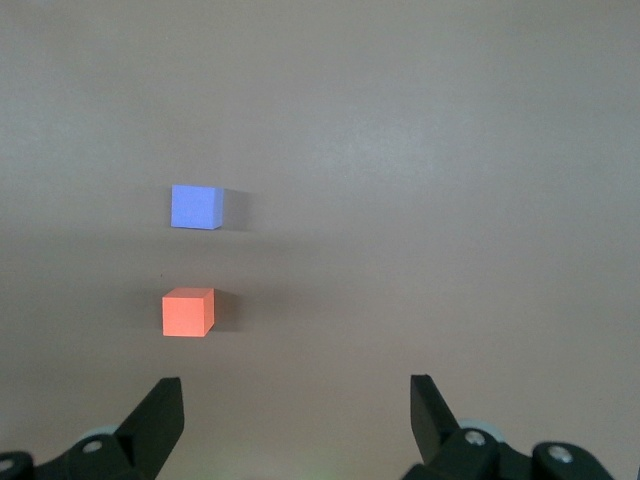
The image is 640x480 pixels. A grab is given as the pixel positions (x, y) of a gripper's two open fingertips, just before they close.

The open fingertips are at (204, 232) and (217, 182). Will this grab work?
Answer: Yes

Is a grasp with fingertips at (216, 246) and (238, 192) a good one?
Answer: No

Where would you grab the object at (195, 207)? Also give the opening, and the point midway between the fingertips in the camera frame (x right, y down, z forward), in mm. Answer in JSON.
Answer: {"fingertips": [[198, 233], [200, 178]], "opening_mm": 83, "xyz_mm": [-185, -53, 582]}

